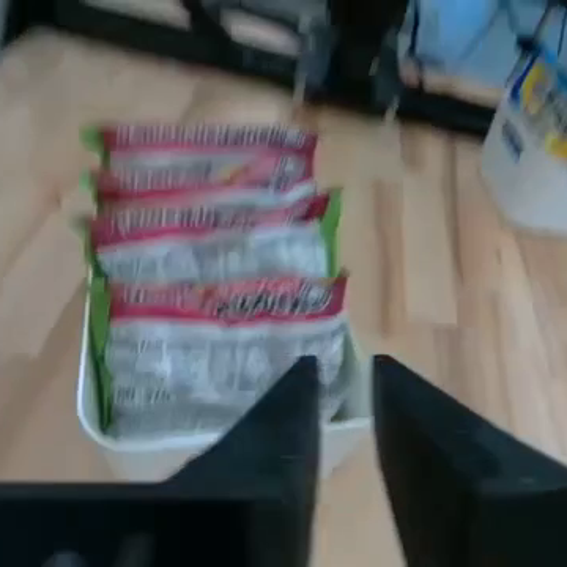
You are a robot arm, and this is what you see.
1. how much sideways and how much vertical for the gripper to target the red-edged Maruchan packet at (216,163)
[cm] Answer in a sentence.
The lateral and vertical move bringing the gripper in line with the red-edged Maruchan packet at (216,163) is 5.9 centimetres left and 1.8 centimetres up.
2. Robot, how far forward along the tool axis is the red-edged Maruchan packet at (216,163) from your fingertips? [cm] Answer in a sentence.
The approach-axis offset between the TCP and the red-edged Maruchan packet at (216,163) is 20.5 centimetres.
